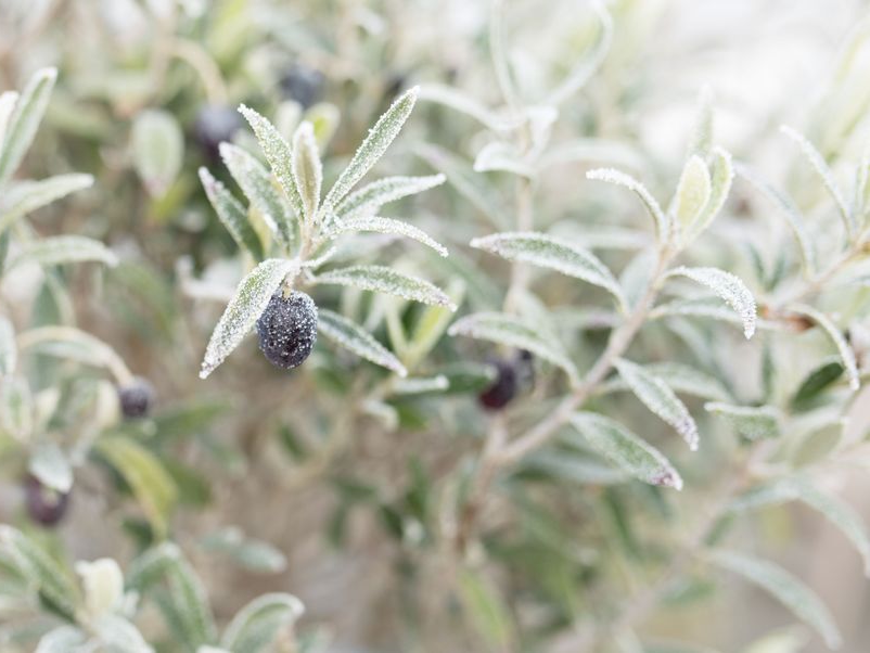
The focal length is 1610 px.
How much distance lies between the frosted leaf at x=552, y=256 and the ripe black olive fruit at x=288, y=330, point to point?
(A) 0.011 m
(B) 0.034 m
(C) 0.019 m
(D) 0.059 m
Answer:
D
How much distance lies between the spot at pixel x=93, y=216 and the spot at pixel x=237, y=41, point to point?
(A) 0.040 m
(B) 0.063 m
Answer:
B
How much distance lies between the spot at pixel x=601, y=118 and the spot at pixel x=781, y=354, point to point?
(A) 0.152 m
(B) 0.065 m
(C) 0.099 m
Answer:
C
